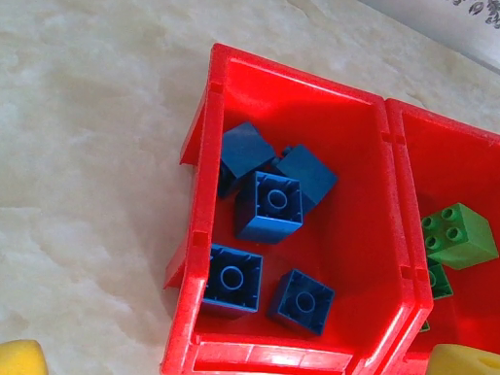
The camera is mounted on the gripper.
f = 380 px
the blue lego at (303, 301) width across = 35 mm
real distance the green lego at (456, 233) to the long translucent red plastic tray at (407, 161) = 70 mm
